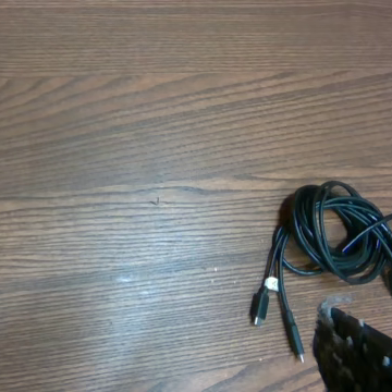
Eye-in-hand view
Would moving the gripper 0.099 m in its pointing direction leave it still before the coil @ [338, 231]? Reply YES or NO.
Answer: YES
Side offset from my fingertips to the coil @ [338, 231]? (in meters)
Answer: right: 0.183
